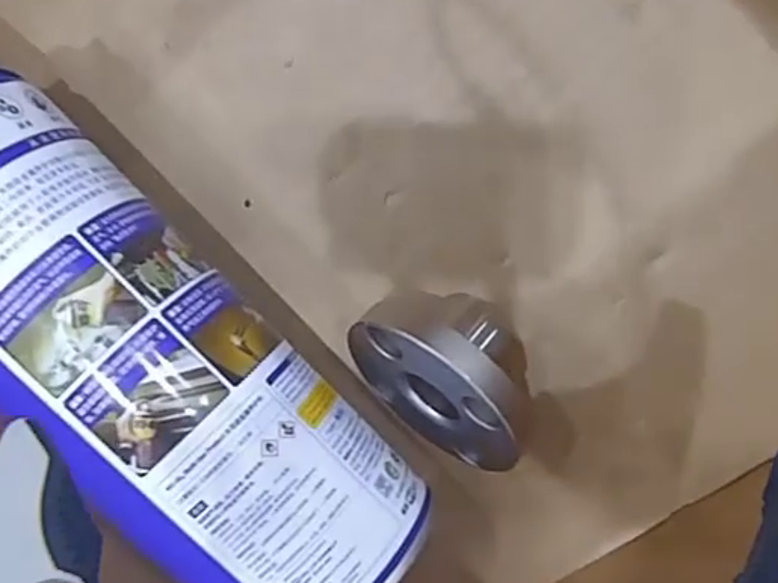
- teleop here, will the flange seen at (441, 387) fit between the pads at 0.02 meters open?
A: No
B: Yes
- A: No
- the depth at the can seen at (95, 330)?
A: 0.538 meters
B: 0.289 meters
C: 0.156 meters
D: 1.001 meters
- C: 0.156 meters
